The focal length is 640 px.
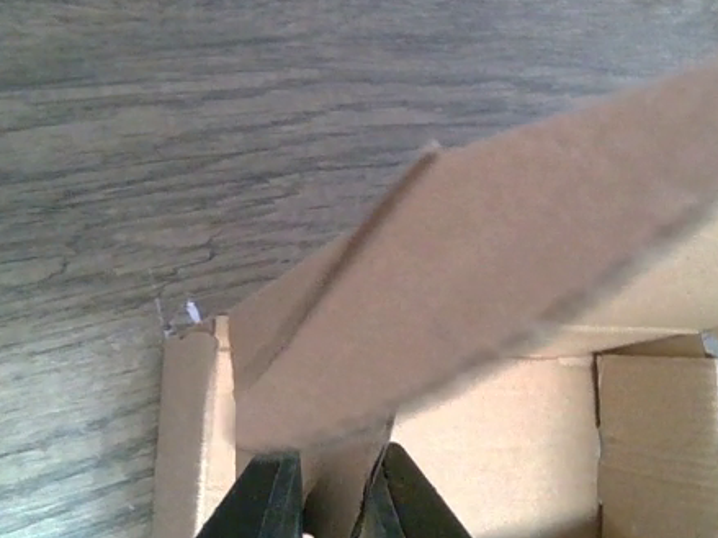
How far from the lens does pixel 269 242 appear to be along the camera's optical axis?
21.7 cm

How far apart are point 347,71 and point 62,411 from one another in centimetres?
15.4

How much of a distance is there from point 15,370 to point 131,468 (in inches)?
1.73

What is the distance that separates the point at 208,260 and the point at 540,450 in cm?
15.0

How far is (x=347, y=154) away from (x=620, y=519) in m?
0.18

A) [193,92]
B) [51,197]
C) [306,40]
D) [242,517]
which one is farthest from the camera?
[306,40]

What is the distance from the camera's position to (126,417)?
188 millimetres

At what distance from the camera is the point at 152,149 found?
20.2 cm

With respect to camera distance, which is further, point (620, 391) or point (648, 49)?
point (648, 49)

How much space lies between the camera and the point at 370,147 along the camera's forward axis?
0.793ft

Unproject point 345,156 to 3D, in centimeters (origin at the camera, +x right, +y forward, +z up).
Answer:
(-0.5, 23.6, 4.2)

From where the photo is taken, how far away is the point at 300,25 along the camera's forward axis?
233 mm

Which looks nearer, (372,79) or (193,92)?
(193,92)

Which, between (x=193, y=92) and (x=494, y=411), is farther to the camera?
(x=494, y=411)

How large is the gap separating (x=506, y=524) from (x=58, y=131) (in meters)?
0.21

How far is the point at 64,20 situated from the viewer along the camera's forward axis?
0.632ft

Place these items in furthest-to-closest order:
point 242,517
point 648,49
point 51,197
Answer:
1. point 648,49
2. point 51,197
3. point 242,517

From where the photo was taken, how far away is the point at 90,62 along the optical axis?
0.20 meters

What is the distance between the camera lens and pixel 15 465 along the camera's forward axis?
0.17 meters

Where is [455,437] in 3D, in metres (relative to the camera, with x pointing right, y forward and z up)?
(0.035, 0.238, -0.061)

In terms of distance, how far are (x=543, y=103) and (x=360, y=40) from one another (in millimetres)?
94

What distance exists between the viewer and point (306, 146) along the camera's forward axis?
0.751 feet

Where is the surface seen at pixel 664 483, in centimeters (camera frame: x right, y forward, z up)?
(11.3, 24.3, -7.9)
